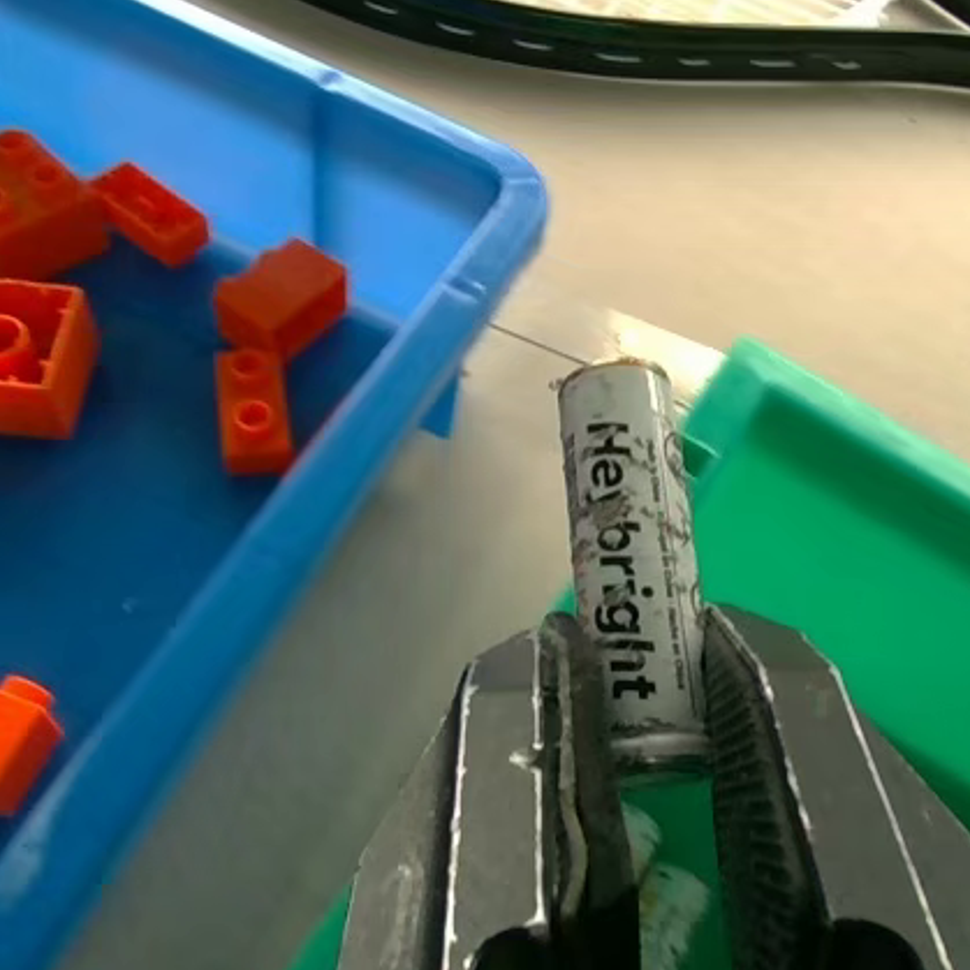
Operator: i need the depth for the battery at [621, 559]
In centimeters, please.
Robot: 9.7
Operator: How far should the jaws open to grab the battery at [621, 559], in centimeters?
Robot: 1.3
